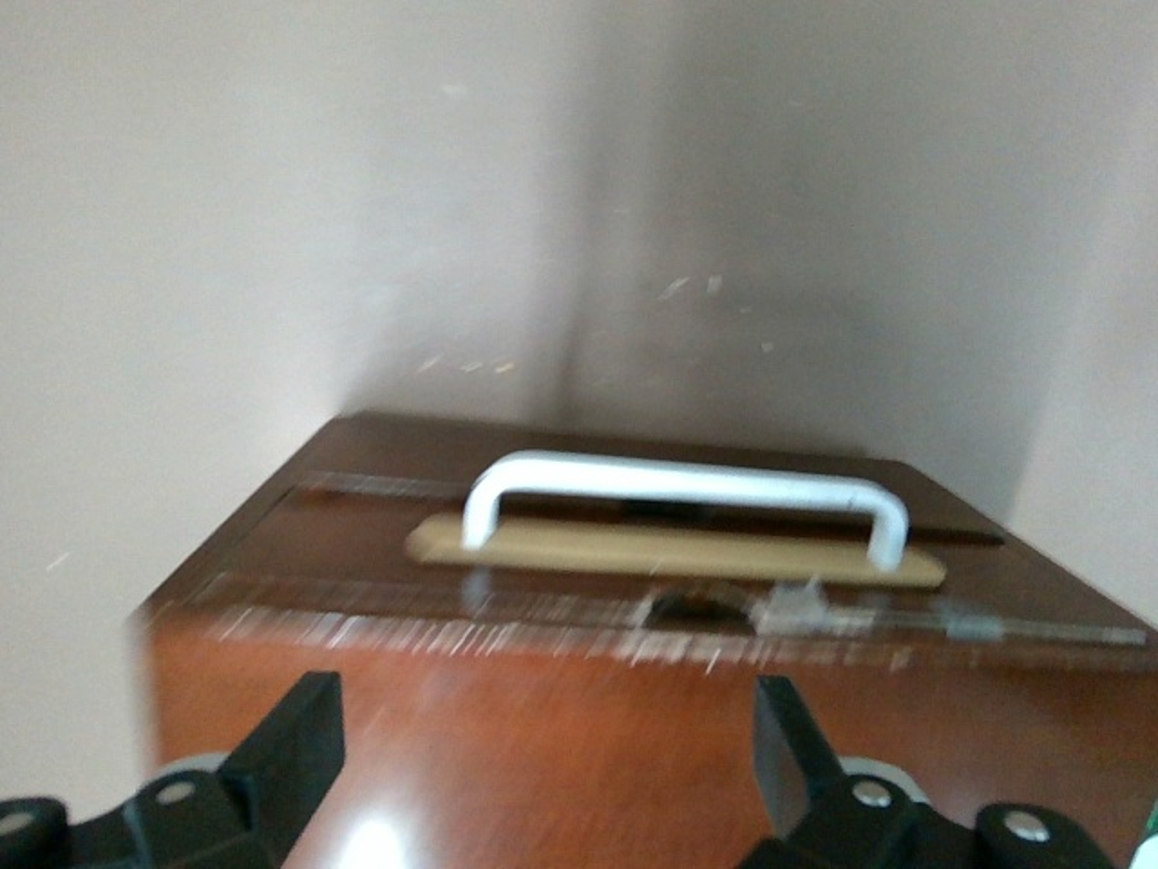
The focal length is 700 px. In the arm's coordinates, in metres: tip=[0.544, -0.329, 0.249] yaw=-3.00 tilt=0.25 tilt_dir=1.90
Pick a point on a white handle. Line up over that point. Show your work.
White handle: at (520, 471)
Going straight down, the gripper lands at: (543, 521)
Offset right in the image ~ -0.007 m
Offset up in the image ~ 0.022 m
Image right, in the arm's axes = (cos(yaw), sin(yaw)) = (cos(-3.00), sin(-3.00)) = (-0.990, -0.141)
Image up, in the arm's axes = (-sin(yaw), cos(yaw)) = (0.141, -0.990)
Move = offset right * image right + offset up * image up = -0.007 * (-0.990, -0.141) + 0.022 * (0.141, -0.990) = (0.010, -0.021) m
Target = tip + move = (0.544, -0.329) + (0.010, -0.021) = (0.554, -0.350) m
Distance to move = sqrt(0.010**2 + (-0.021)**2) = 0.023 m
Lined up to begin with (within 0.02 m)? 0.023 >= 0.02, so no
